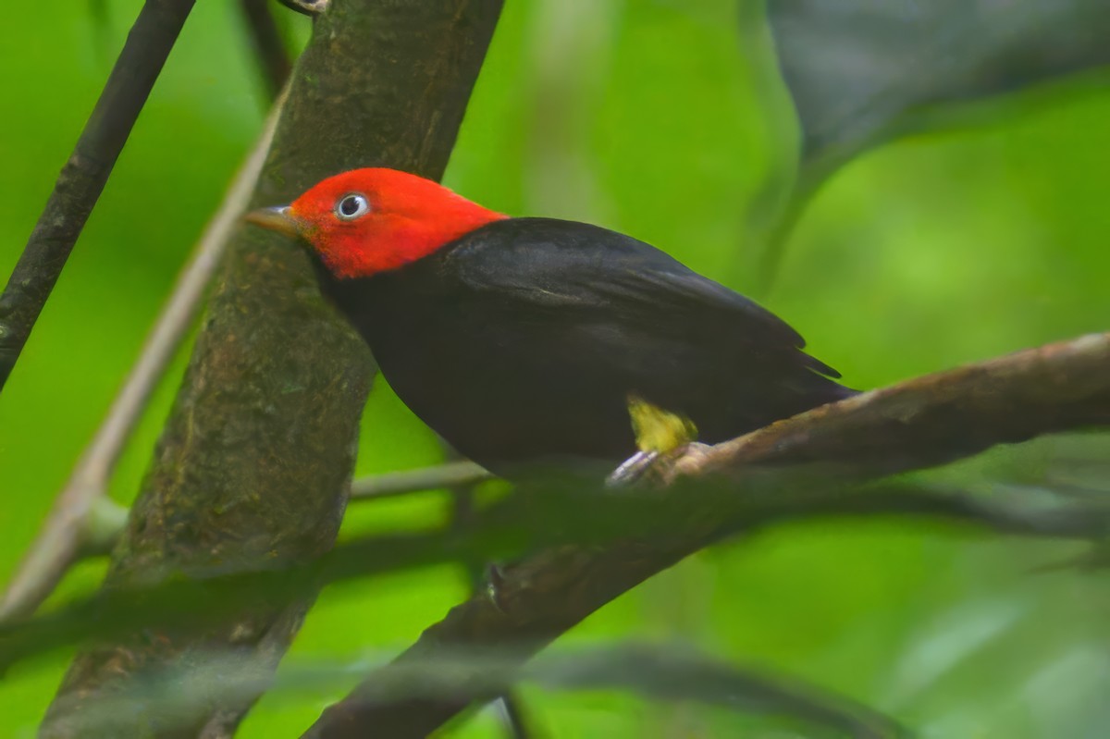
Before I do anything, I need to know how wide the bird is. -> Around 4.1 cm, I'd say.
